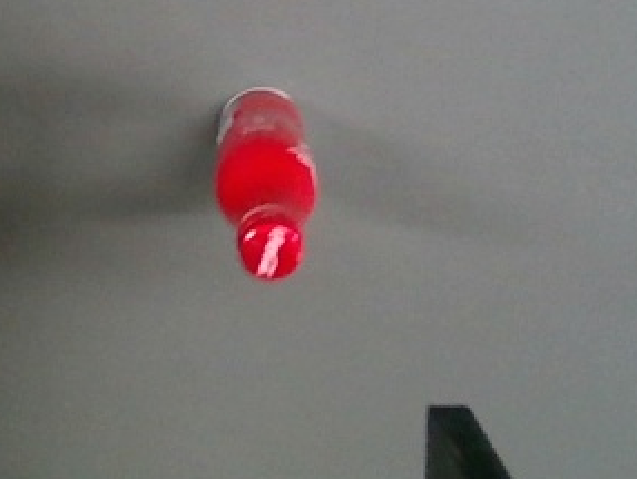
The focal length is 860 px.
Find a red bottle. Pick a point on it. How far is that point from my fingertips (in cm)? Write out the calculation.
Where the fingertips would meet: pixel (164, 422), depth ~ 15.5 cm
Red bottle: pixel (263, 181), depth ~ 40.7 cm
Ahead = object depth - fingertip depth = 40.7 - 15.5 = 25.2 cm
Right of the fingertips ~ 3.1 cm
Down from the fingertips ~ -2.8 cm
Total distance = sqrt(ahead**2 + right**2 + down**2) = sqrt(25.2**2 + 3.1**2 + (-2.8)**2) = 25.5 cm
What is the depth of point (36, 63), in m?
0.534
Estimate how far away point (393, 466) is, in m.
0.614
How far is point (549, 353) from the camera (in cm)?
58.7
